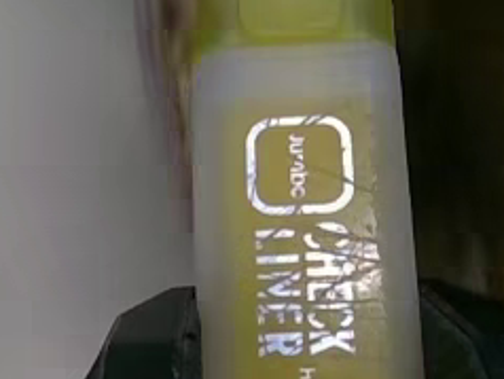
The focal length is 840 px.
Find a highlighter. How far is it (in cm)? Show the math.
Location: (310, 289)
Edges: (197, 297), (415, 290)
Span in the image = √((415 − 197)² + (297 − 290)²) = 218 px
Real span ≈ 2.2 cm
Depth = focal length × real span / span in the image = 840 × 2.2 / 218 = 8.5 cm
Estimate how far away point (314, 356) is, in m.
0.083
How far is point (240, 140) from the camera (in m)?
0.089
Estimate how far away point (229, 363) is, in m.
0.083
